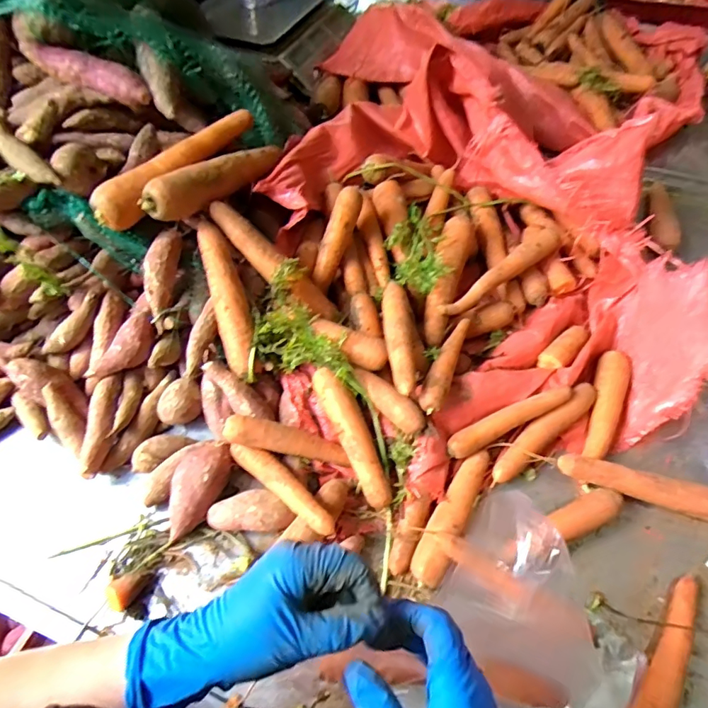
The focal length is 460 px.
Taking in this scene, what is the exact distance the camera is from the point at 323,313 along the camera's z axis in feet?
1.941

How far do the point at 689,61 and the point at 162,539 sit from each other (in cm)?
129.8

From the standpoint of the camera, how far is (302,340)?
1.854 ft

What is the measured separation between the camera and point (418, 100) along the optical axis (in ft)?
2.522

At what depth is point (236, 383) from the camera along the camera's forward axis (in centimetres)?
55.5

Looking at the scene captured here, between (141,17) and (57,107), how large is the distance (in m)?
0.183

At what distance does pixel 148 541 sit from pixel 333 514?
0.209 m

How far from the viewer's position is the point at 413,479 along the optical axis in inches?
20.48

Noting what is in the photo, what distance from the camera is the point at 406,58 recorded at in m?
0.882

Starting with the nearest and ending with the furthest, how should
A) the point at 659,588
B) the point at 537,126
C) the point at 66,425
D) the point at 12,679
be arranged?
the point at 12,679, the point at 659,588, the point at 66,425, the point at 537,126

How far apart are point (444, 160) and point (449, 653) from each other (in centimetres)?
73.3

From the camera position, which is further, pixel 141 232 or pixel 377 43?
pixel 377 43

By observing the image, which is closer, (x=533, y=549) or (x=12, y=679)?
(x=12, y=679)

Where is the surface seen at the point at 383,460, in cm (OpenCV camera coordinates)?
(3.4, 12.4, 53.4)

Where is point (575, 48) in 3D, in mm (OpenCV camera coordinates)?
(455, -626, 940)

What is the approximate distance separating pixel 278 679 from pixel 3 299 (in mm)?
558

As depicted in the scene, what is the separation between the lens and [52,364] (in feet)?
2.027

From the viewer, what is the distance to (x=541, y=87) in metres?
0.825

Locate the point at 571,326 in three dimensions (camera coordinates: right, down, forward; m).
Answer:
(0.305, -0.039, 0.645)

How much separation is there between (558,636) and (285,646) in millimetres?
251

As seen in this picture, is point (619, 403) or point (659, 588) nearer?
point (659, 588)

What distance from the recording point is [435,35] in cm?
85.3

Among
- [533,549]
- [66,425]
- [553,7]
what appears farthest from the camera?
[553,7]
